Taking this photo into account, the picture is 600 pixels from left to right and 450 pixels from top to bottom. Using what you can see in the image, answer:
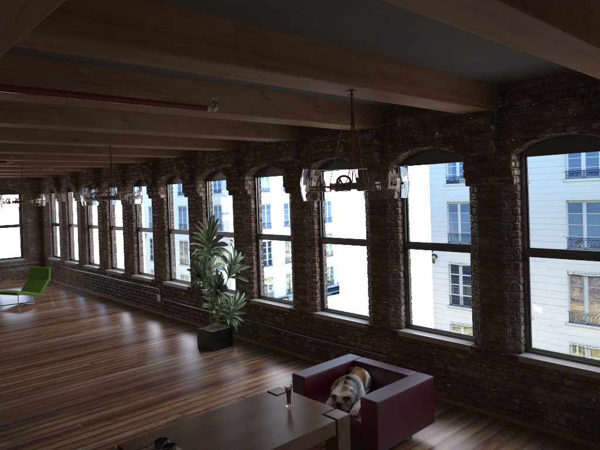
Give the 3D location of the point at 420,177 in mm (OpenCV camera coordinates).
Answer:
(1433, -276, 6178)

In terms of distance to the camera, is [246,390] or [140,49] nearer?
[140,49]

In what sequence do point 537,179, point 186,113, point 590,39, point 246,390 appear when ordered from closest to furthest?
point 590,39 < point 186,113 < point 537,179 < point 246,390

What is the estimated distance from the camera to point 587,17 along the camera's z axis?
2813 mm

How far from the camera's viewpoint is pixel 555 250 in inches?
199

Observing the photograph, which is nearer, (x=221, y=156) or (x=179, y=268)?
(x=221, y=156)

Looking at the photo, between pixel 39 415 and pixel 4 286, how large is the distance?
423 inches

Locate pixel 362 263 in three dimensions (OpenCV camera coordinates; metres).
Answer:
(0.83, 0.83, 6.85)

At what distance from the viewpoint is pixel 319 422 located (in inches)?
162

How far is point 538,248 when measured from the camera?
17.0 feet

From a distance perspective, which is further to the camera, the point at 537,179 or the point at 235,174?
the point at 235,174

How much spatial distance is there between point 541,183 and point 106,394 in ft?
18.2

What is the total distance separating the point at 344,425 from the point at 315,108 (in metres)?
3.10

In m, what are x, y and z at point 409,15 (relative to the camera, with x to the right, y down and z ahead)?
(0.64, -1.09, 3.04)

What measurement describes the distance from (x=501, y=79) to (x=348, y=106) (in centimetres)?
166

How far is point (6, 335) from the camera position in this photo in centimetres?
938

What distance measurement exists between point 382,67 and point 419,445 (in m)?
3.43

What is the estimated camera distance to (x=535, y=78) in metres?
4.91

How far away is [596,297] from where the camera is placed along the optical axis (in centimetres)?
479

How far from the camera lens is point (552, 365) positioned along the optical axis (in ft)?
16.1

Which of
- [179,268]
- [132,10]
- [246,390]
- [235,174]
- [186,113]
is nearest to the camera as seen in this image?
[132,10]

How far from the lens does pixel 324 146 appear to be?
6996 mm

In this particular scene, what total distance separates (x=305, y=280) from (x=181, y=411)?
2.48 m
